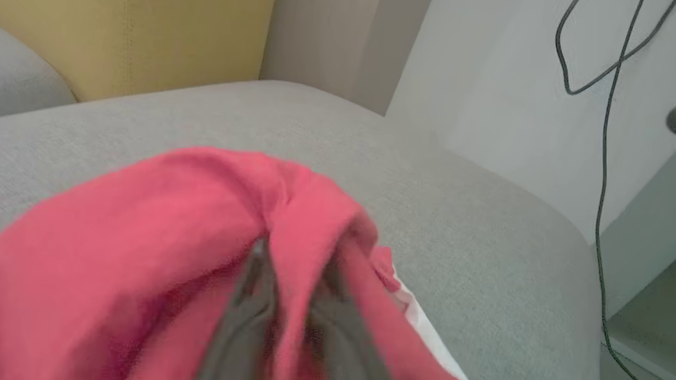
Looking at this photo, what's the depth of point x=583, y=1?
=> Depth: 0.660 metres.
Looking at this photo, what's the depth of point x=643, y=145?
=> Depth: 0.684 metres.
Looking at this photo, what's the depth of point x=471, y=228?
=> Depth: 0.366 metres.
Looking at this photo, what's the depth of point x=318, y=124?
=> Depth: 0.466 metres.
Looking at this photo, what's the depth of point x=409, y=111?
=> Depth: 0.846 metres.
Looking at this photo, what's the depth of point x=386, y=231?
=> Depth: 0.303 metres.
